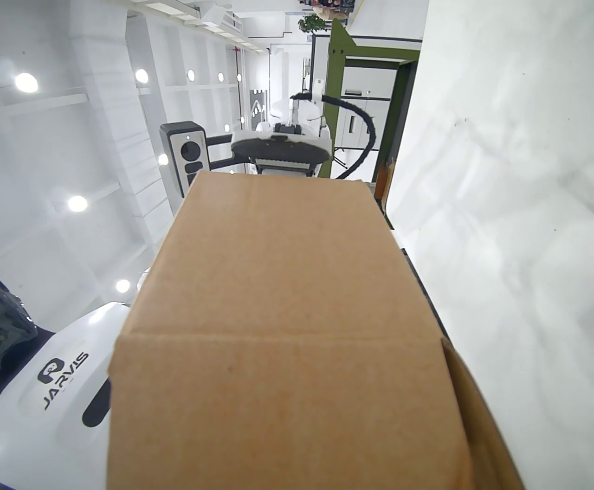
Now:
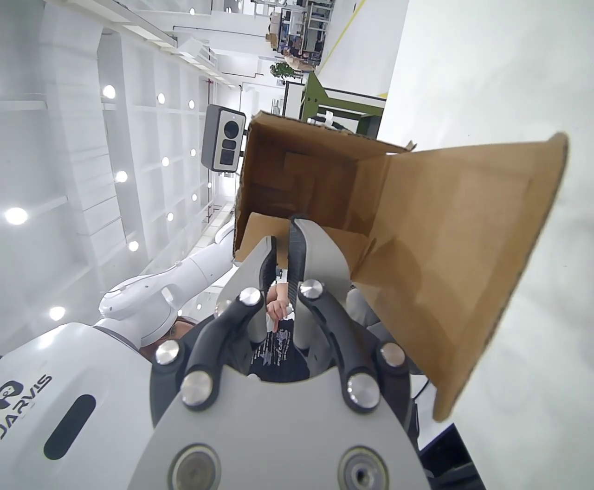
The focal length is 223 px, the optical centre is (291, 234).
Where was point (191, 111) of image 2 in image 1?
[221, 84]
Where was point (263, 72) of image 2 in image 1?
[292, 29]
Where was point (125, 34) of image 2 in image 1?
[149, 14]
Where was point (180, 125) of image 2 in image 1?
[212, 101]
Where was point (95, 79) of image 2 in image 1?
[128, 65]
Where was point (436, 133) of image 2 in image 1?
[486, 73]
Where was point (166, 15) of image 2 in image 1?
out of view
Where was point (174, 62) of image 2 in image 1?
[200, 34]
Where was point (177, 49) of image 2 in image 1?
[201, 20]
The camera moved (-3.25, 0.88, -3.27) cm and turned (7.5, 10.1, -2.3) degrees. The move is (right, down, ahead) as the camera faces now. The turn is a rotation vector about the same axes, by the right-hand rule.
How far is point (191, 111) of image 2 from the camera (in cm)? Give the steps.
Same point in image 1: (221, 84)
Lens distortion: small
Corrected for the turn = (221, 84) rotated by (-7.5, -10.1, 2.3) degrees = (188, 111)
Parallax in x = 188 - 191 = -3 px, too small to triangulate
Depth ≈ 560.4 cm
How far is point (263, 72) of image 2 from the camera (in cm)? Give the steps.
Same point in image 1: (292, 29)
Lens distortion: too large to triangulate
Depth ≈ 513.2 cm
